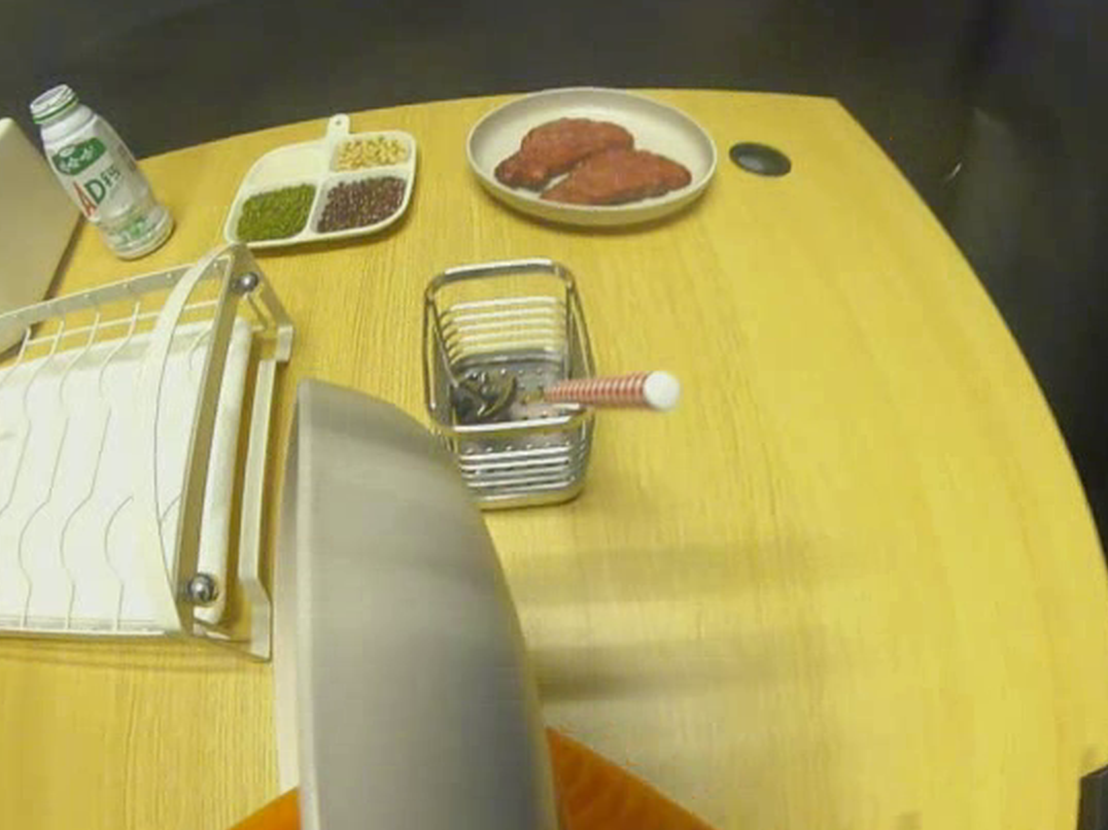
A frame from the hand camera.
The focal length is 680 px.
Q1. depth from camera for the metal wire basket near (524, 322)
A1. The metal wire basket near (524, 322) sits about 350mm away.

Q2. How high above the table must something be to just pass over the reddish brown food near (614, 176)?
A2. It reaches 26mm.

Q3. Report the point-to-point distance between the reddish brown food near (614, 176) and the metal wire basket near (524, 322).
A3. Straight line: 213mm.

